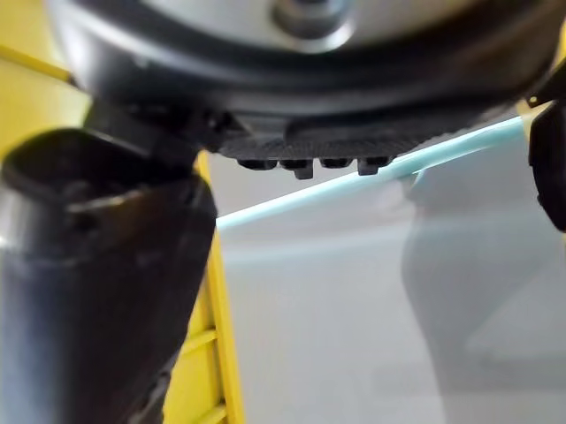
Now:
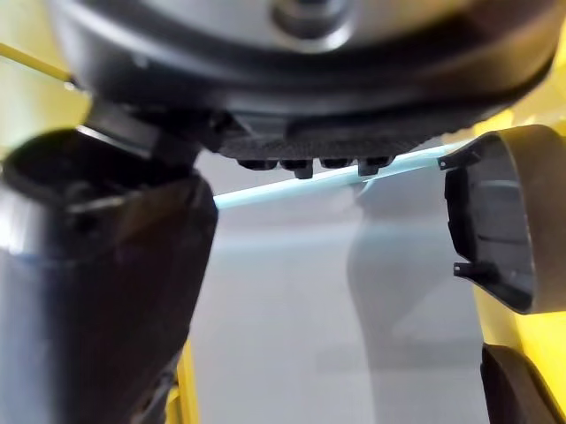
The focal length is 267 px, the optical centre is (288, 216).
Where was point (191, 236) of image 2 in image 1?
on the gripper
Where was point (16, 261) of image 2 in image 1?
moved
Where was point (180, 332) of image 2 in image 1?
on the gripper
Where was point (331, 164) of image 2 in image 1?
on the gripper
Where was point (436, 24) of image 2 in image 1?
on the gripper
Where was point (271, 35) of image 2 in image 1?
moved
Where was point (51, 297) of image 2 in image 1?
on the gripper
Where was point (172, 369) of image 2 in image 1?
on the gripper
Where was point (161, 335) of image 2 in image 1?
on the gripper
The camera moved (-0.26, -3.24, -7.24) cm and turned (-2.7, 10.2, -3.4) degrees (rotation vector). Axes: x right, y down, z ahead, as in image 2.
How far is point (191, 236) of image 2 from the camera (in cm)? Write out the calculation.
Same point in image 1: it moves with the camera, so can't triangulate
Estimated depth ≈ 6.6 cm
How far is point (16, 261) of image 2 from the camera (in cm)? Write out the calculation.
Same point in image 1: it moved, so can't triangulate
Estimated depth ≈ 4.2 cm
